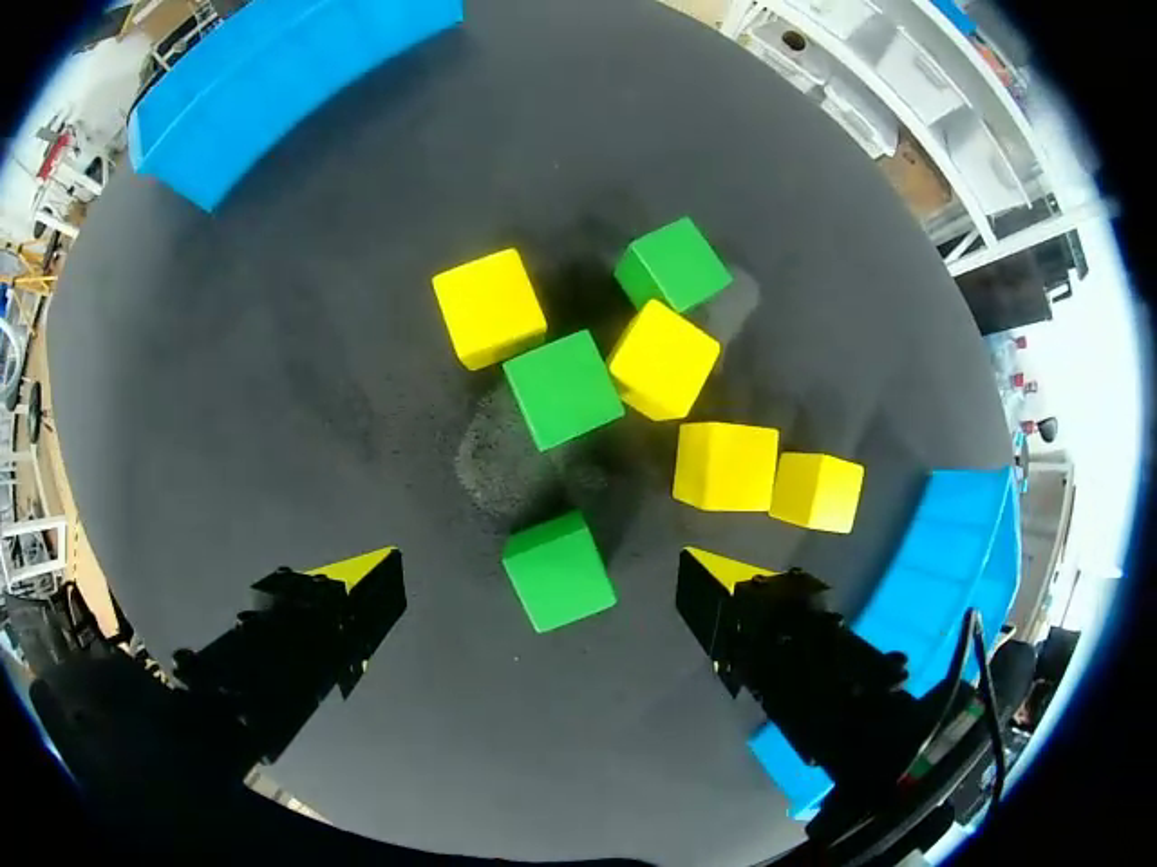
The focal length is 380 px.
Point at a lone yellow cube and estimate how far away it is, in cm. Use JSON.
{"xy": [490, 307], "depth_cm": 11.4}
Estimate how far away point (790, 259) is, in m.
0.149
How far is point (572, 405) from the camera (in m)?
0.114
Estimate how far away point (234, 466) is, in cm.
13.4
